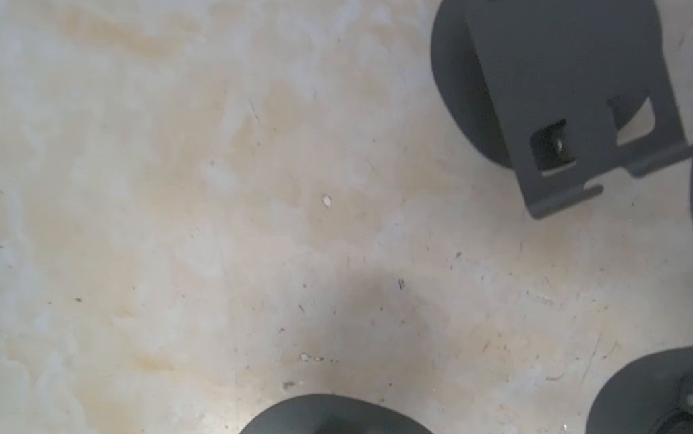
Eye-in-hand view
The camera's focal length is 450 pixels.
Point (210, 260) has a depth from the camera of 19.8 cm.
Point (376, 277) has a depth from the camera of 19.3 cm.
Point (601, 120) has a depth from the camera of 17.0 cm.
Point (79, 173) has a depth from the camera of 20.3 cm.
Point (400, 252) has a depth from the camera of 19.2 cm.
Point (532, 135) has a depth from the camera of 18.3 cm.
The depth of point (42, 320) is 20.4 cm.
